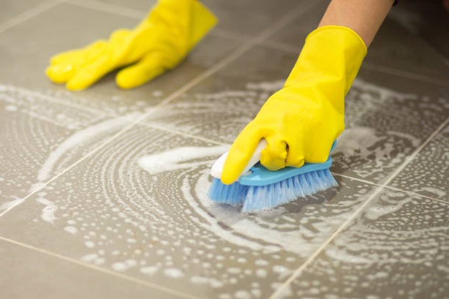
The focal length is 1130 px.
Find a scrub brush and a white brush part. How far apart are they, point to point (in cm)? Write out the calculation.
Scrub brush: pixel (270, 183), depth ≈ 133.7 cm
White brush part: pixel (249, 164), depth ≈ 132.2 cm
Difference across the image ≈ 3.3 cm
Depth difference = 133.7 - 132.2 = 1.5 cm
Total distance = √(difference across the image² + depth difference²) = √(3.3² + 1.5²) = 3.6 cm
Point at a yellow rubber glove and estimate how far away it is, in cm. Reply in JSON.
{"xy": [303, 106], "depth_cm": 136.7}
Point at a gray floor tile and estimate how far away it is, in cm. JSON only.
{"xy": [174, 221], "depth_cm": 133.2}
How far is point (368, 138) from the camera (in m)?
1.54
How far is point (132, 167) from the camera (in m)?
1.44
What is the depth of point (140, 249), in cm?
128.1
